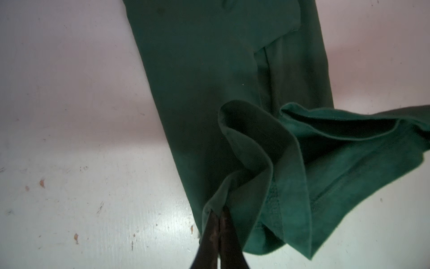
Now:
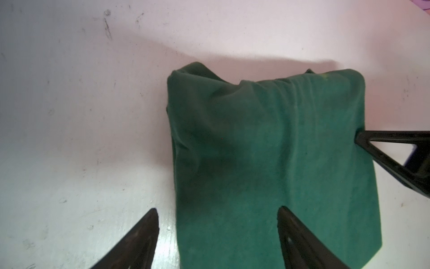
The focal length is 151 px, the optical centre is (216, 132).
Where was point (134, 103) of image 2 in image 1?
[59, 34]
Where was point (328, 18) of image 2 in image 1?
out of view
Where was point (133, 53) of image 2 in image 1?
out of view
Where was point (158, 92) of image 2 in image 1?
[80, 22]
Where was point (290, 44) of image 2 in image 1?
out of view
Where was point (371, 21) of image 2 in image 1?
out of view
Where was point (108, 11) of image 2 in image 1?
out of view
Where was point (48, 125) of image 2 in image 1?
out of view
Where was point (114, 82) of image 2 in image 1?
[38, 17]
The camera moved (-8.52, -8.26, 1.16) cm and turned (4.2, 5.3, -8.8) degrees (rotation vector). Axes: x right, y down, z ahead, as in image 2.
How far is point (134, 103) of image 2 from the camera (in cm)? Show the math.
Same point in image 1: (59, 34)
Lens distortion: small, but non-square pixels can throw off triangulation
Depth ≈ 13.5 cm
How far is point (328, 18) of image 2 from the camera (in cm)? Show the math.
Same point in image 1: out of view, so can't triangulate
Depth ≈ 22.1 cm
